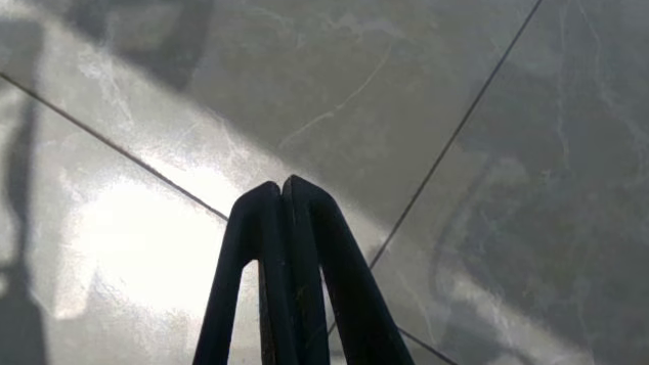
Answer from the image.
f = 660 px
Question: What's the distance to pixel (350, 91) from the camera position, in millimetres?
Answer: 634 mm

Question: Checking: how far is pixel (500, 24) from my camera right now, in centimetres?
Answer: 65.3 cm

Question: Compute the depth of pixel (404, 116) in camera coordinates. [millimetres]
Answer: 635 mm

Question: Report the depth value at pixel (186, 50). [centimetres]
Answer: 62.2 cm

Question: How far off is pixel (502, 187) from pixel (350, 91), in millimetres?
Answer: 167 mm

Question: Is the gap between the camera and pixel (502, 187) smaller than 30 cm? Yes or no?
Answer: no

